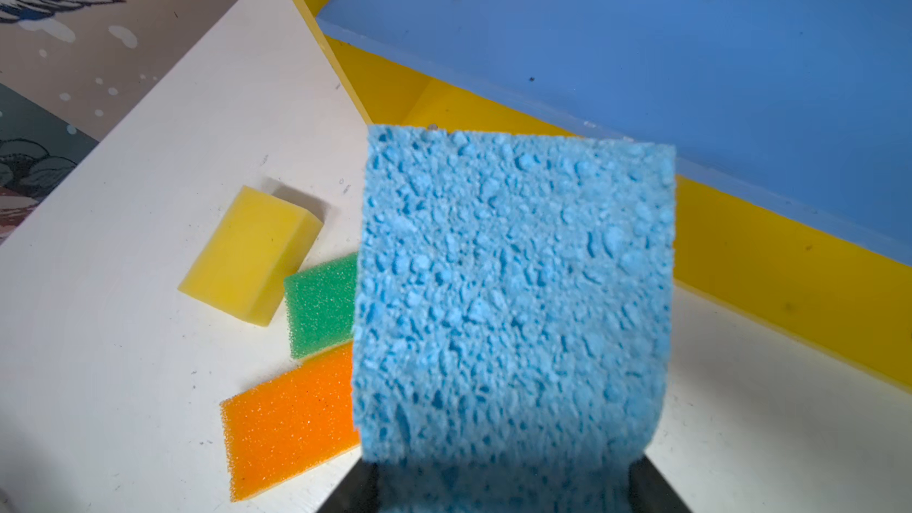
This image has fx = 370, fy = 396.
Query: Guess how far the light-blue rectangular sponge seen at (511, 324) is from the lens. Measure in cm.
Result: 8.7 cm
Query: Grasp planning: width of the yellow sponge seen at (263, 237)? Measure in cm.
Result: 7.2 cm
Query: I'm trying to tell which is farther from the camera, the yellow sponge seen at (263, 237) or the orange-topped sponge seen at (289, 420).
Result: the yellow sponge
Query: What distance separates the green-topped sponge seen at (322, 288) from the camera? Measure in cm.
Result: 30.6 cm
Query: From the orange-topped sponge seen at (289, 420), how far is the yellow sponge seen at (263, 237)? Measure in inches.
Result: 5.6 in
